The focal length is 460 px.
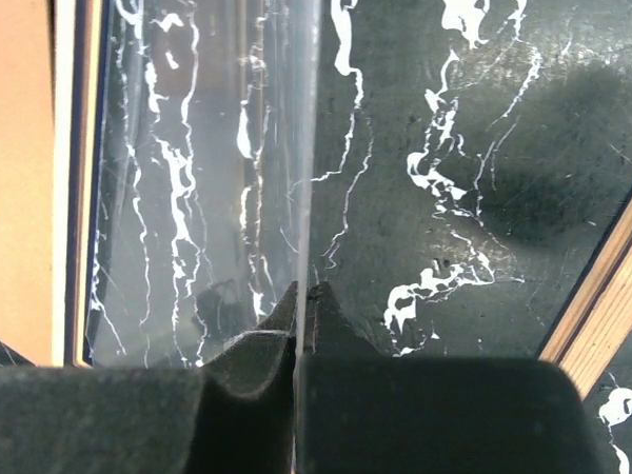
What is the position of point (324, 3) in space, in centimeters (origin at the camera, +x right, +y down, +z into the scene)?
(0.4, -10.9, 21.3)

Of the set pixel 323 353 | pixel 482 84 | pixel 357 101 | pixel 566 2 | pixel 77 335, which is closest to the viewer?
pixel 323 353

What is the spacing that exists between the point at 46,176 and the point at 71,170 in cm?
3.9

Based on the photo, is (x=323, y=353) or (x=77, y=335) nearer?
(x=323, y=353)

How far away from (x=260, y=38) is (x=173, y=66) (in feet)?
0.21

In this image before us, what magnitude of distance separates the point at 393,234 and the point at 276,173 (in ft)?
0.24

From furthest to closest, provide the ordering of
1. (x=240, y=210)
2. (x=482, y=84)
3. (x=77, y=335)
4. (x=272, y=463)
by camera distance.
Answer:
(x=77, y=335) → (x=240, y=210) → (x=482, y=84) → (x=272, y=463)

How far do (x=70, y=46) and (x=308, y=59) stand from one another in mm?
170

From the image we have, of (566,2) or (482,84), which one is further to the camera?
(482,84)

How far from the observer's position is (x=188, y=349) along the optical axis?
32.7cm

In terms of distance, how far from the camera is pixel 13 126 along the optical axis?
0.35 m

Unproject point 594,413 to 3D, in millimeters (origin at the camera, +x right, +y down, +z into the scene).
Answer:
(128, 81, 203)

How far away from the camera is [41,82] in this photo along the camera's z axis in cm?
32.0

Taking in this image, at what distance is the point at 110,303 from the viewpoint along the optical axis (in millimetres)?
356

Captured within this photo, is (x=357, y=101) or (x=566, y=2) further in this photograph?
(x=357, y=101)

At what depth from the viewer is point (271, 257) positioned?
26.9cm

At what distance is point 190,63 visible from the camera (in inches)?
10.20

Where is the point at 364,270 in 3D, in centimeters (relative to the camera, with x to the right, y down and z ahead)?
(2.6, 1.8, 24.1)

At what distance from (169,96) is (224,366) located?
232mm

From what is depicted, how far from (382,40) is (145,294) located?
0.24m

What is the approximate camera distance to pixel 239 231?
275mm

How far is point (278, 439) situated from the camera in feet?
0.20

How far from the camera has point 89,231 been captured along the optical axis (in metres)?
0.34
